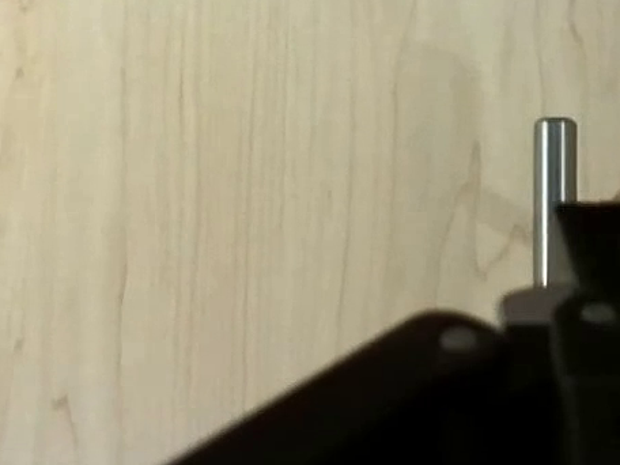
<question>Compare point <159, 252> with point <567, 89>: which one is closer to the camera?</question>
<answer>point <567, 89></answer>
<question>Estimate the true distance between point <596, 59> and point <567, 89>. Give it in millimetres. Roughly is fine.</question>
<answer>12</answer>
<question>Identify the one closer to the camera: point <127, 67> or point <596, 59>.</question>
<answer>point <596, 59></answer>
<question>How much distance separates the camera from point <370, 42>? Give it in millimetres. Roughly is fine.</question>
<answer>312</answer>
